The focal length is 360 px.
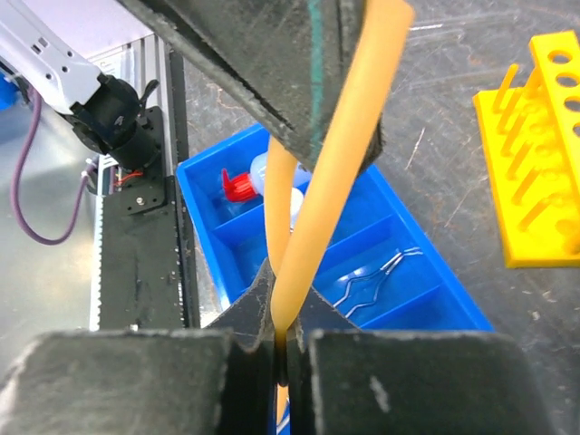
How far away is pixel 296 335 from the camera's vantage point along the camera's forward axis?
0.074 m

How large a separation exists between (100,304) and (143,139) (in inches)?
9.22

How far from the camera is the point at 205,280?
445 mm

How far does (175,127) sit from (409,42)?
392 millimetres

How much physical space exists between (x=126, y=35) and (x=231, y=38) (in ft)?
2.530

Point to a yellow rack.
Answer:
(535, 154)

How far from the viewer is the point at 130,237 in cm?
49.4

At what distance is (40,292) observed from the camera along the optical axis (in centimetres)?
49.1

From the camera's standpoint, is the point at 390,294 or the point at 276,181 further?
the point at 390,294

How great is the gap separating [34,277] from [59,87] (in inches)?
11.11

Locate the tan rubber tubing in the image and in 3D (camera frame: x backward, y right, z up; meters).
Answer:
(337, 163), at (-0.064, 0.009, 0.010)

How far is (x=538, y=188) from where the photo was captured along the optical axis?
0.386 meters

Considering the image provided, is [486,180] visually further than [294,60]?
Yes

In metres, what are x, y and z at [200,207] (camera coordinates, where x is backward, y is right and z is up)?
(-0.400, -0.099, 0.012)

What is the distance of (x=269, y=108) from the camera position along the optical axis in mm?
72

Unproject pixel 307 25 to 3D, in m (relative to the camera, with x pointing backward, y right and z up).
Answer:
(-0.066, 0.004, 0.036)

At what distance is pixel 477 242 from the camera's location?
38.9cm

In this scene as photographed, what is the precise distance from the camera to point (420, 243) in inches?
12.41

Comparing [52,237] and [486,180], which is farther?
[52,237]
